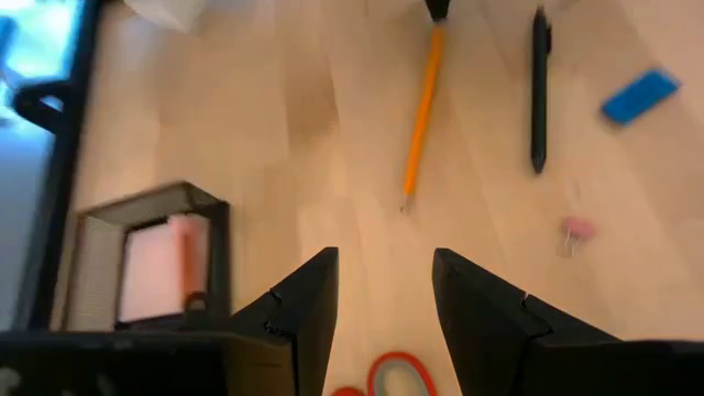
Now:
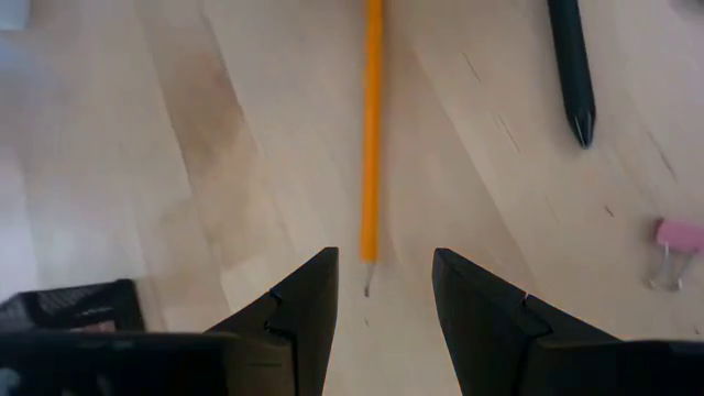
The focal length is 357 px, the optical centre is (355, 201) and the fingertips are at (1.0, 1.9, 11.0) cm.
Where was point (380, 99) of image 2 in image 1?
[426, 120]
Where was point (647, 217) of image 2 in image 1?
[563, 216]
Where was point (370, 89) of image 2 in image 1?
[422, 115]
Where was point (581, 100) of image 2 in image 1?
[539, 150]
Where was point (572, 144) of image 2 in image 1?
[531, 173]
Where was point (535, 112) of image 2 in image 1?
[514, 152]
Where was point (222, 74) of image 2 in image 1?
[330, 92]
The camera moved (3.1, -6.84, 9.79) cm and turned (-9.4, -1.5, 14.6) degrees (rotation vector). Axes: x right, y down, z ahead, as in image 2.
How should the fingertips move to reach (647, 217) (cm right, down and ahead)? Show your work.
In image 1: (563, 216)
Lens distortion: small
Without the rotation = (563, 216) rotated by (9.4, 1.5, -14.6) degrees = (569, 101)
Parallax in y = 101 - 217 = -116 px
Pixels from centre = 101 - 201 = -100 px
Depth = (focal length * move down - pixels from centre * move ahead) / parallax = (357 * (-6.84) - (-100) * 9.79) / (-116) = (-2441.88 - (-979)) / (-116) = -1462.88 / (-116) = 12.6 cm
Right of the camera ~ 10.5 cm
Down from the camera ~ 0.6 cm
Offset = (right, down, depth) - fingertips = (10.5, 0.6, 12.6) - (1.0, 1.9, 11.0) = (9.5, -1.3, 1.6) cm
Would closing now pinch that exact spot? no
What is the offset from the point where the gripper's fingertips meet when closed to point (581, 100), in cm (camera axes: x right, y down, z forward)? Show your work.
In image 1: (539, 150)
Lens distortion: small
Without the rotation = (539, 150) rotated by (9.4, 1.5, -14.6) degrees = (533, 38)
Parallax in y = 38 - 100 = -62 px
Pixels from centre = 38 - 201 = -163 px
Depth = (focal length * move down - pixels from centre * move ahead) / parallax = (357 * (-6.84) - (-163) * 9.79) / (-62) = (-2441.88 - (-1595.77)) / (-62) = -846.11 / (-62) = 13.6 cm
Right of the camera ~ 8.8 cm
Down from the camera ~ -3.9 cm
Offset = (right, down, depth) - fingertips = (8.8, -3.9, 13.6) - (1.0, 1.9, 11.0) = (7.8, -5.8, 2.6) cm
Would closing now pinch that exact spot? no
